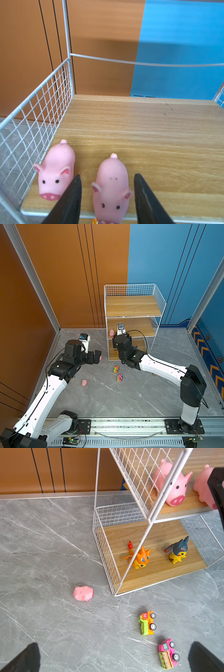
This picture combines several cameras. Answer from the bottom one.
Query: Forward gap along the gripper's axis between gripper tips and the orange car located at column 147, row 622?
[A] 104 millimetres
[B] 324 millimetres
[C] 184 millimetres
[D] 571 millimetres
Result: C
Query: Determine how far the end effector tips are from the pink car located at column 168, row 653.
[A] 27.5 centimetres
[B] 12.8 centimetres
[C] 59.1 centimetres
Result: A
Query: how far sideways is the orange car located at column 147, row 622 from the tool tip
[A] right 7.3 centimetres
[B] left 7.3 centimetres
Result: A
